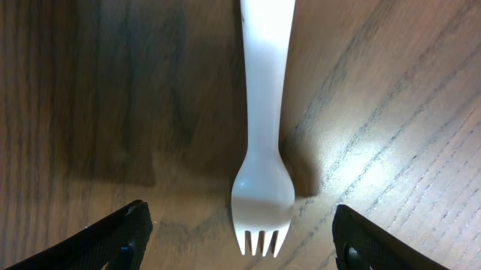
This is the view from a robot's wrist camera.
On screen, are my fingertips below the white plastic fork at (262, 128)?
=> Yes.
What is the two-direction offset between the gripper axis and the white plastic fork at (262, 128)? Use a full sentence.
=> Aligning the claw with the white plastic fork at (262, 128) in the gripper frame takes 0.9 centimeters to the right and 3.4 centimeters up.
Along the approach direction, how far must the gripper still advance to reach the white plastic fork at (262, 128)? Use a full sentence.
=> Ignoring sideways offset, the white plastic fork at (262, 128) is ahead of the fingertips along the gripper's axis by 1.5 centimeters.
